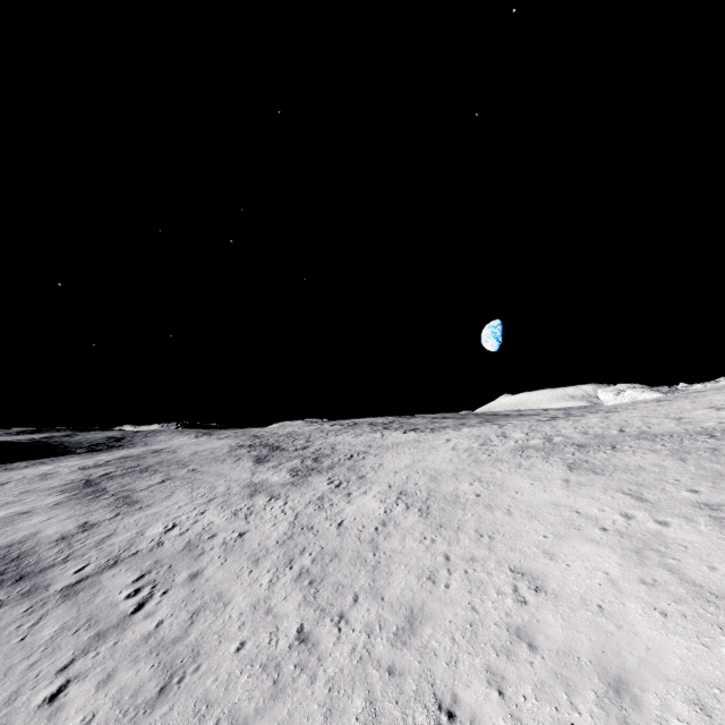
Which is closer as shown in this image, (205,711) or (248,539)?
(205,711)

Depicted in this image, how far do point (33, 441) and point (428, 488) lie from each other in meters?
97.7

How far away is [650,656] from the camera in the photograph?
252 inches

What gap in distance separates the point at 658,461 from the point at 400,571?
11.1 metres

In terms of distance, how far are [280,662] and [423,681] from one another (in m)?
3.47

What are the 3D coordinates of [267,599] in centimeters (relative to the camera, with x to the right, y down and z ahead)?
(-287, 720, 1099)

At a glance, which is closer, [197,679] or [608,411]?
[197,679]

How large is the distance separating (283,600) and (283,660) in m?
2.36

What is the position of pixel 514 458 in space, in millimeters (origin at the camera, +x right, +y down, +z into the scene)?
(8367, 5256, 19906)

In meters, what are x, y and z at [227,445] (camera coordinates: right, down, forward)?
(-19.02, 11.70, 50.94)

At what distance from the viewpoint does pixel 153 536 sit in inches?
702

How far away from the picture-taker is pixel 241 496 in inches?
887

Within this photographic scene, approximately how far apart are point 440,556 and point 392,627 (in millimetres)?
3132

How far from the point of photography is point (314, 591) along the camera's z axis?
10.9 meters

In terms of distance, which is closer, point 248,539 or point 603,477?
point 603,477

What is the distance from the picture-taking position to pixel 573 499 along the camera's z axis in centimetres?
1297

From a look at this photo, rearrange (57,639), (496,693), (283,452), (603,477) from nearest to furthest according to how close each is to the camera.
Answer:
(496,693) → (57,639) → (603,477) → (283,452)

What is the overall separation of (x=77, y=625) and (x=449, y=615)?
11.5 metres

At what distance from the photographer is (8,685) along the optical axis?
30.5 feet

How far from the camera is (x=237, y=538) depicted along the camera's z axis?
1602cm

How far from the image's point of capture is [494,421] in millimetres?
44594

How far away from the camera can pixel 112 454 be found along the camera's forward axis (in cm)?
6006

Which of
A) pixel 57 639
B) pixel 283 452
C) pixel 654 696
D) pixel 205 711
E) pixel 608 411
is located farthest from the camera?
pixel 283 452
